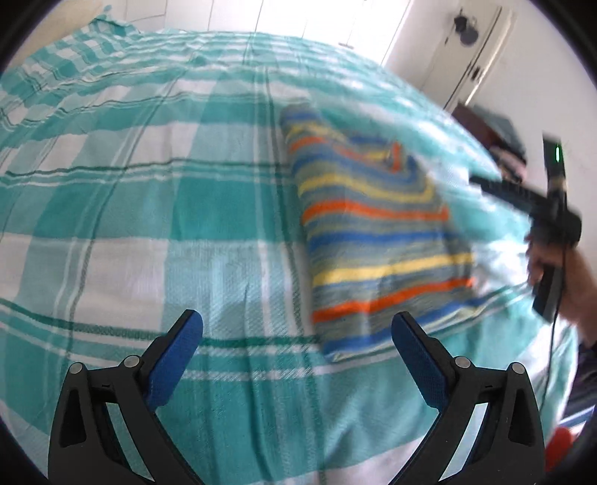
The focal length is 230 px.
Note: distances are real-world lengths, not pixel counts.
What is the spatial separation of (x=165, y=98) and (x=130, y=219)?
26.5cm

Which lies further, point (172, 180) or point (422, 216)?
point (422, 216)

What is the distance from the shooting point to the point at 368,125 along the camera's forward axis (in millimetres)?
351

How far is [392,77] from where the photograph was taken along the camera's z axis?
0.85 m

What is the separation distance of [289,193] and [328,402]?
0.18 metres

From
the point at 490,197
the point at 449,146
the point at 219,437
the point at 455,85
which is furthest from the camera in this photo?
the point at 455,85

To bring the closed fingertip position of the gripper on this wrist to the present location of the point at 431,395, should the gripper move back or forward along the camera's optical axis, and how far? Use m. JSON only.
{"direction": "back", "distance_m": 0.069}

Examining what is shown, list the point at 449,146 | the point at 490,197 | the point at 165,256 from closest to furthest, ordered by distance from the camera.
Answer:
the point at 165,256
the point at 490,197
the point at 449,146

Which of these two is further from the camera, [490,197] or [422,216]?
[490,197]

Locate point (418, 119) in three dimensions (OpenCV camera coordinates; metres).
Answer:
(0.328, -0.337, 0.480)

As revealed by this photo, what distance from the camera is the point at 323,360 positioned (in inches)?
5.58

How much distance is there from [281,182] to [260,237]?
0.07 meters

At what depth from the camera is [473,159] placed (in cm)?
47.5

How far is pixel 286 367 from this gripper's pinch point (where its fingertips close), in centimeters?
4.3

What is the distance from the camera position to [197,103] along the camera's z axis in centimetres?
28.6

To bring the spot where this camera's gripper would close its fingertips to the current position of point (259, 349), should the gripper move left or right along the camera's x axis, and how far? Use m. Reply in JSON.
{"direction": "left", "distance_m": 0.023}

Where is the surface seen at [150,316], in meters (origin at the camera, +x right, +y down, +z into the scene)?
(-0.098, 0.047, 0.130)

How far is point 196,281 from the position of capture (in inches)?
6.07

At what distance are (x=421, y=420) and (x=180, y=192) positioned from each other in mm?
287

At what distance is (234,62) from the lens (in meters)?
0.46

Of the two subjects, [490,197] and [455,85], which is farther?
[455,85]

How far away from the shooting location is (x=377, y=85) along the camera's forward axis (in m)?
0.59

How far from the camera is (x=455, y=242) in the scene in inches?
9.61

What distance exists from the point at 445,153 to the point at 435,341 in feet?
1.61

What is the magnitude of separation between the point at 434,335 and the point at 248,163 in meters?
0.25

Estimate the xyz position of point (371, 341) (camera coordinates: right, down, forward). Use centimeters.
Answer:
(5.7, 7.0, 15.5)

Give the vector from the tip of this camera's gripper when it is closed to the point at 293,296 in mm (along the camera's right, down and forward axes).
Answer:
(-1, 1, 35)
